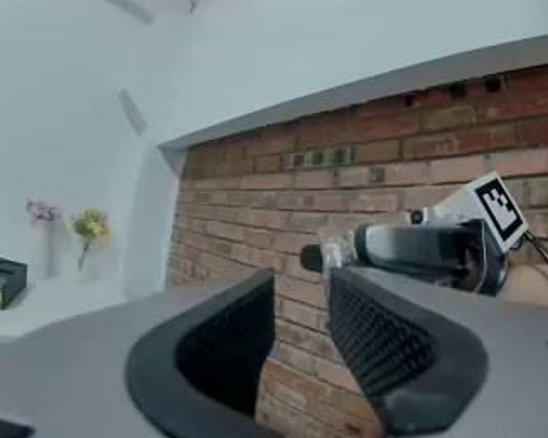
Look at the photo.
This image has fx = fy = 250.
What distance separates the spot at pixel column 279, row 342 from the camera? Round it. Tell me briefly.
Somewhere near 71cm.
Is the spot at pixel column 88, row 187 further away from the camera than the spot at pixel column 220, row 268? (yes/no)
Yes.
How far from the camera would you say the spot at pixel column 172, row 233 is? Round it. Tell me briefly.
120cm.
How far is the spot at pixel column 445, row 106 from me, looking through this camera? Round it. Tell me briefly.
Close to 43cm.
Tell me the distance from the viewpoint to the spot at pixel column 199, row 19. Round it. Tell me briefly.
Estimated at 107cm.
Say the depth of the spot at pixel column 403, row 235. Round it. Tell me briefly.
Looks like 16cm.
